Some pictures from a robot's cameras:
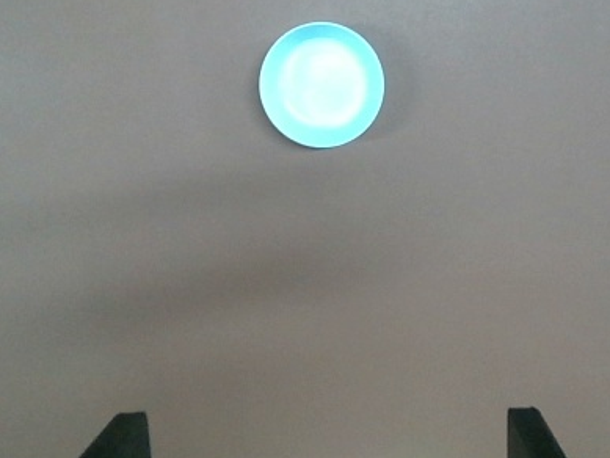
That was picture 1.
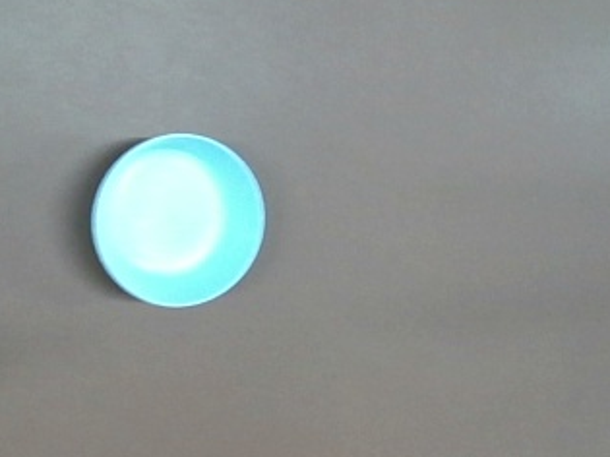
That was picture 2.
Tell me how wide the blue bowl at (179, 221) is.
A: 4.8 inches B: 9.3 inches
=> A: 4.8 inches
